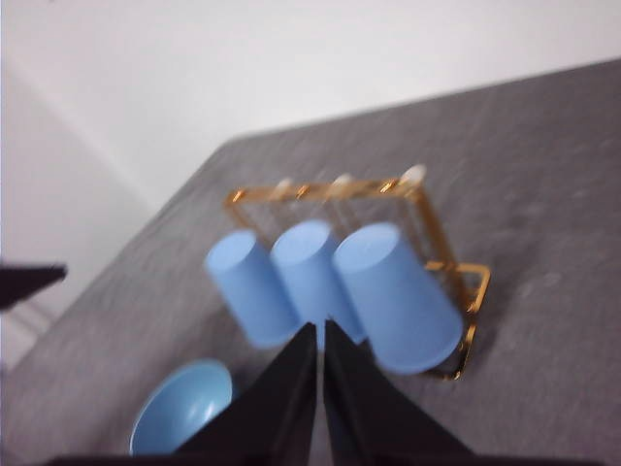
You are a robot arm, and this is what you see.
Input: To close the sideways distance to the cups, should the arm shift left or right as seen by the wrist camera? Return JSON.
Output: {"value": "right"}
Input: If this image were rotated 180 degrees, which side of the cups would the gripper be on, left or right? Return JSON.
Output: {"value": "right"}
